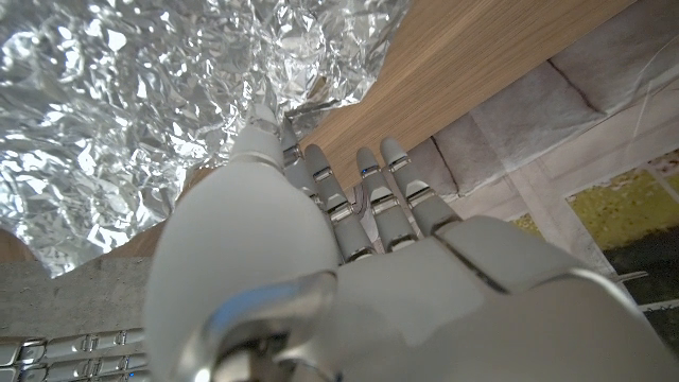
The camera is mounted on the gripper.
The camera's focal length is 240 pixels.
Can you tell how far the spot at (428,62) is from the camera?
It's 29.6 cm away.

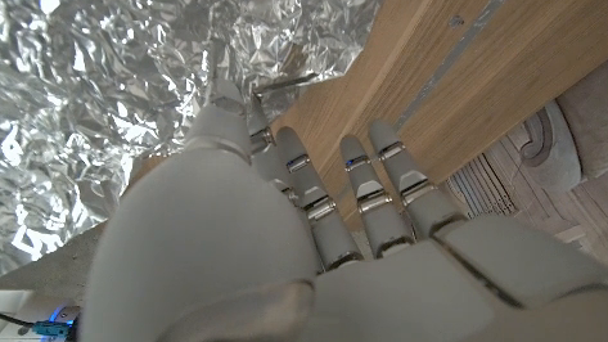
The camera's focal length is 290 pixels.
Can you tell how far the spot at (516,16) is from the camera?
It's 32.1 cm away.

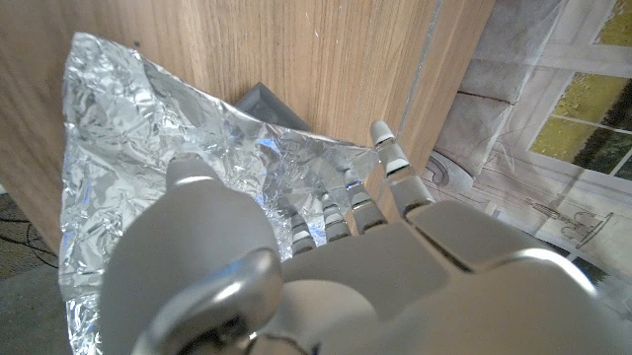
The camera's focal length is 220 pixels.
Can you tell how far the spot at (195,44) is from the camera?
It's 15.0 cm away.

